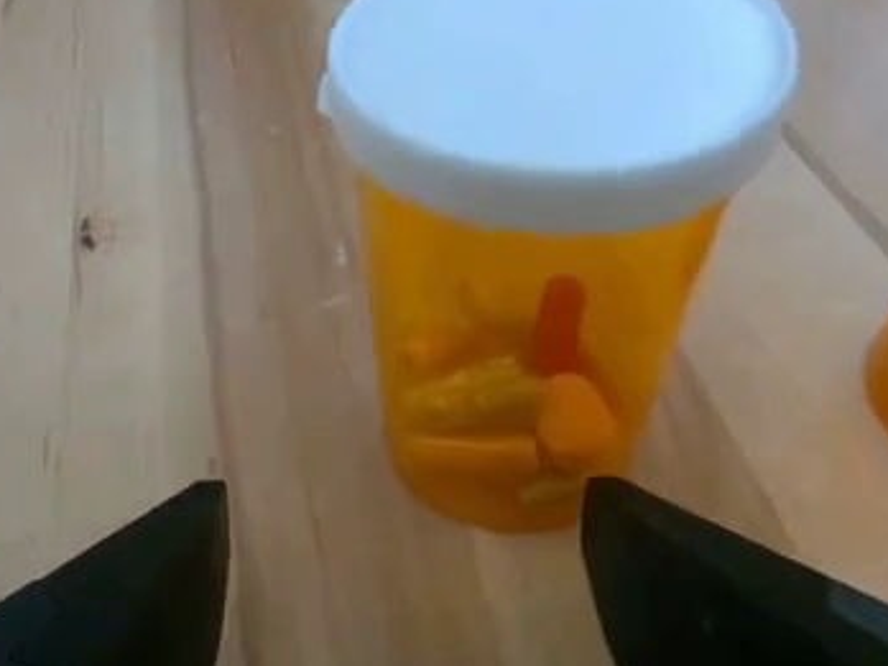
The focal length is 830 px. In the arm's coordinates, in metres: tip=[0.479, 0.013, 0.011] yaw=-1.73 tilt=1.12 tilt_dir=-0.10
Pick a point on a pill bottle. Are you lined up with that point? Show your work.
Pill bottle: at (562, 82)
Spot straight below the gripper: (414, 517)
Gap right in the image: about 0.016 m
Gap up in the image: about 0.006 m
Image right, in the arm's axes = (cos(yaw), sin(yaw)) = (cos(-1.73), sin(-1.73)) = (-0.159, -0.987)
Image up, in the arm's axes = (-sin(yaw), cos(yaw)) = (0.987, -0.159)
Move = gap right * image right + gap up * image up = 0.016 * (-0.159, -0.987) + 0.006 * (0.987, -0.159) = (0.003, -0.017) m
New position = tip + move = (0.479, 0.013) + (0.003, -0.017) = (0.482, -0.004) m
Distance to move = sqrt(0.003^2 + (-0.017)^2) = 0.017 m
Lined up (within 0.02 m)? 0.017 < 0.02, so yes
